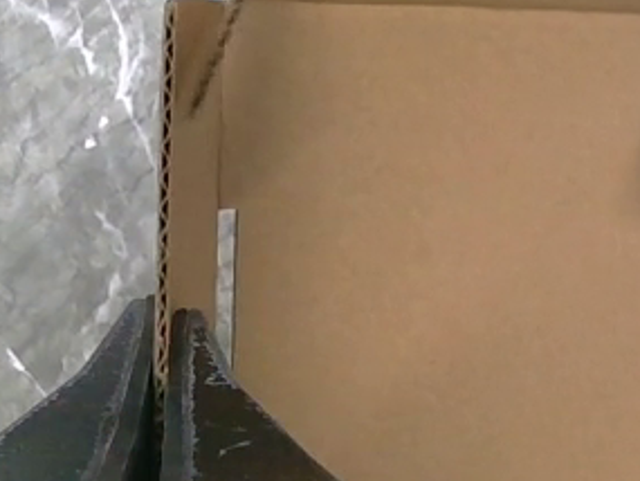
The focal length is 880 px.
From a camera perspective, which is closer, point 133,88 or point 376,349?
point 376,349

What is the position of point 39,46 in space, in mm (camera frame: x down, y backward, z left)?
(-74, -324, 107)

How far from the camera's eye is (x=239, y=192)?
0.173 metres

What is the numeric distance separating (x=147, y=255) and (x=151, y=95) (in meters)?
0.066

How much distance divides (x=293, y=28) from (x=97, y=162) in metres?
0.155

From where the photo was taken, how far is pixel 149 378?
0.109 meters

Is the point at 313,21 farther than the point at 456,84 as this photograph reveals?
No

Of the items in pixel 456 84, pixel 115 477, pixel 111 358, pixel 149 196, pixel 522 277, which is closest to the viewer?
pixel 115 477

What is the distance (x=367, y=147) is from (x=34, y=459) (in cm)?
12.0

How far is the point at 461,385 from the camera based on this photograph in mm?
214

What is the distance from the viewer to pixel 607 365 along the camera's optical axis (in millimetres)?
241

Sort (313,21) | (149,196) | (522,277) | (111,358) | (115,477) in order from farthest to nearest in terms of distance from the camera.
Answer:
(149,196) → (522,277) → (313,21) → (111,358) → (115,477)

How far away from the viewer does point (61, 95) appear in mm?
317

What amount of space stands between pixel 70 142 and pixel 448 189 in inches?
6.36

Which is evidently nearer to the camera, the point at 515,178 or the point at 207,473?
the point at 207,473

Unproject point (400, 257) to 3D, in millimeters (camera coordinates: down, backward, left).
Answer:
(4, -198, -17)

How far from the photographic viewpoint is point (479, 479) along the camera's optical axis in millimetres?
222

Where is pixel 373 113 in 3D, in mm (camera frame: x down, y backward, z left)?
(-27, -187, -11)

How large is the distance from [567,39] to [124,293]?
0.159 metres

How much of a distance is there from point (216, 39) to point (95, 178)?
0.531ft

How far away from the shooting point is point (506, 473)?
0.227 metres

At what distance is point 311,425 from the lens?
0.193 meters

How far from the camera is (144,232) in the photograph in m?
0.302
